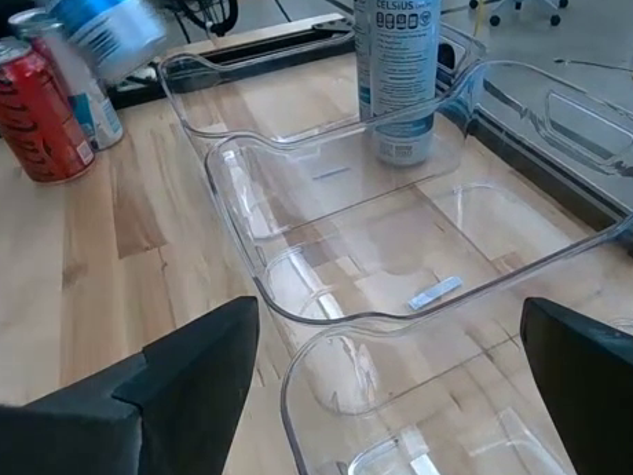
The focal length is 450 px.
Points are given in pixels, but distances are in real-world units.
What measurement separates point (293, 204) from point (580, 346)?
34.2 centimetres

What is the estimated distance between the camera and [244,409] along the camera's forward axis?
27.1cm

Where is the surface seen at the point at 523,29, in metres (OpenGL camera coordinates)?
(1.427, 1.430, -2.974)

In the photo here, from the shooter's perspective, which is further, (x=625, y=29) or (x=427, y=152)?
(x=625, y=29)

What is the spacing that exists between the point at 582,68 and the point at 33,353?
295.0 cm

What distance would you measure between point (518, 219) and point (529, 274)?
0.160 meters

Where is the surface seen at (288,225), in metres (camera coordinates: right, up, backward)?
(-0.023, 0.011, -0.390)

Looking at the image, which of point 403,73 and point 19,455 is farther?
point 403,73

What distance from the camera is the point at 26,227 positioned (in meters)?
0.428

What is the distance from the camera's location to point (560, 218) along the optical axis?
35.9 cm

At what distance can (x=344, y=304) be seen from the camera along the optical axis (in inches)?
12.58

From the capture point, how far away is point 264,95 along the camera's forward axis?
23.03 inches

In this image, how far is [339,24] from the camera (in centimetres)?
70.2

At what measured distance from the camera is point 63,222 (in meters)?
0.428

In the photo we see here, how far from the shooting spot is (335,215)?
39.3cm

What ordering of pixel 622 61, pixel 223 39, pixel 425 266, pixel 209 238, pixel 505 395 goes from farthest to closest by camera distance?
1. pixel 622 61
2. pixel 223 39
3. pixel 209 238
4. pixel 425 266
5. pixel 505 395

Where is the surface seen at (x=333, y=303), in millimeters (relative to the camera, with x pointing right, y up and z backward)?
(13, -47, -322)

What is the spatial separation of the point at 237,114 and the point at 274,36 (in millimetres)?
230

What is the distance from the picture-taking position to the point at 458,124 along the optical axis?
1.339 ft

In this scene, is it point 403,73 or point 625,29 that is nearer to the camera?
point 403,73

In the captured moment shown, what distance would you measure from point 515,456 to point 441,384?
0.055m

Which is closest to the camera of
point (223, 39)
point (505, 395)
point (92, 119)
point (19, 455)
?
point (19, 455)

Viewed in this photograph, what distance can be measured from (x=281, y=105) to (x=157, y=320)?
1.069 feet
